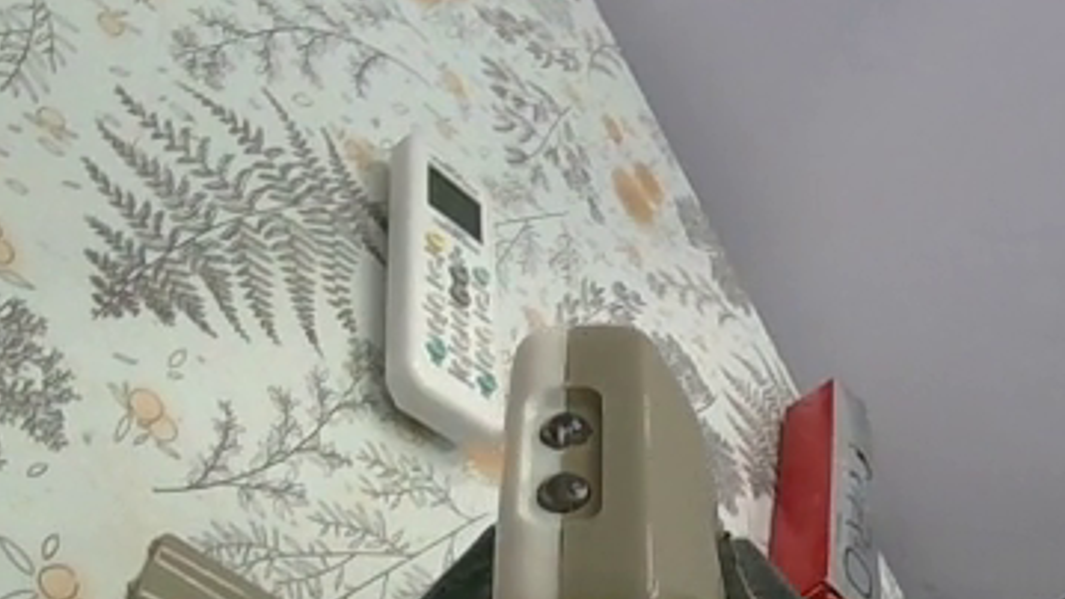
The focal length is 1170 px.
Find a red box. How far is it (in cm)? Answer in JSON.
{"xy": [820, 523], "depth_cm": 59.5}
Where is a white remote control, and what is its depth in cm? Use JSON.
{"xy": [443, 354], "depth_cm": 39.7}
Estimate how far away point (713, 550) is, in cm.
12.4
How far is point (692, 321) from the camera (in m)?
0.677
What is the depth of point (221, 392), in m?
0.334
